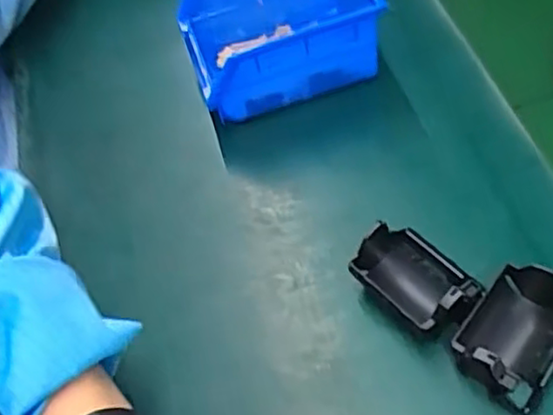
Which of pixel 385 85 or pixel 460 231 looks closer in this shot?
pixel 460 231

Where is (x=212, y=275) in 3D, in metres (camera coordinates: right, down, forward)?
(-0.041, 0.044, 0.451)

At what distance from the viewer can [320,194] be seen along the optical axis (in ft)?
1.545

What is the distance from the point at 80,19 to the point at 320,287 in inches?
15.57

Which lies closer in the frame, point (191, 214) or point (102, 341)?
point (102, 341)

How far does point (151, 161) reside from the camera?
542mm

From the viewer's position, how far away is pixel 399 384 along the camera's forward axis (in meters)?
0.380

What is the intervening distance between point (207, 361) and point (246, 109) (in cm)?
19.0

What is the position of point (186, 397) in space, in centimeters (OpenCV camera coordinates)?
(-5.3, 11.2, 40.7)

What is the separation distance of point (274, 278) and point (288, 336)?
43 millimetres

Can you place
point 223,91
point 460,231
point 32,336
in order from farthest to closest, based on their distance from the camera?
point 223,91, point 460,231, point 32,336

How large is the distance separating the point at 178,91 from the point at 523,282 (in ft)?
1.080

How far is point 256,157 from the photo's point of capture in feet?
1.682

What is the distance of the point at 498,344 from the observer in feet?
1.215

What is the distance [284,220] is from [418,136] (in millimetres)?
116

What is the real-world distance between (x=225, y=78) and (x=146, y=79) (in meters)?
0.166

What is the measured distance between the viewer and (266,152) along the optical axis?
1.681 feet

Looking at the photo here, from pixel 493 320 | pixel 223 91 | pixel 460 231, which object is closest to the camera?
pixel 493 320

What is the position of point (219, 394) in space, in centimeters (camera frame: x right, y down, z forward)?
(-3.3, 11.0, 40.3)

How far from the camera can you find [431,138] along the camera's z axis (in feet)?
1.581

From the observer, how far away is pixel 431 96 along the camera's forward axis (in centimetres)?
49.9

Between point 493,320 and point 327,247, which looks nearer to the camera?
point 493,320

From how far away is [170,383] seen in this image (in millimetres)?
413
